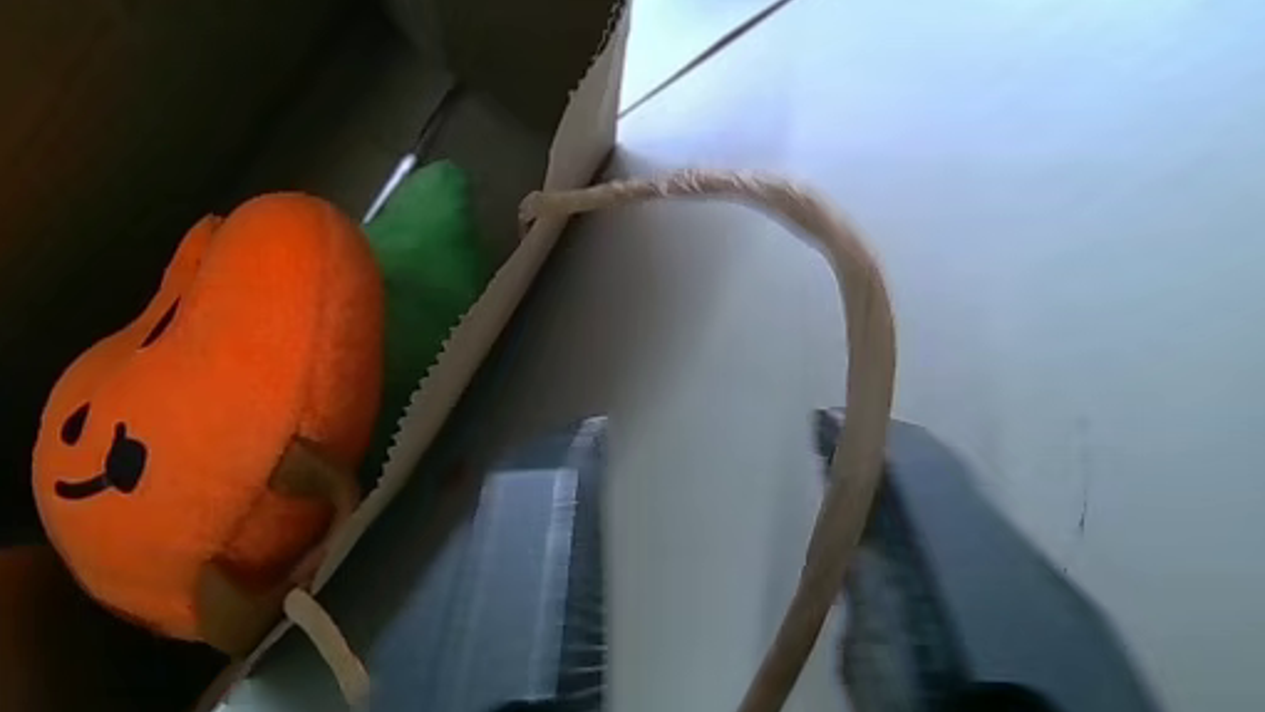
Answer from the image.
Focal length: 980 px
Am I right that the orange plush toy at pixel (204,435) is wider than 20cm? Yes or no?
no
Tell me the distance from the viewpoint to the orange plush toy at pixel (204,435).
about 19.4cm
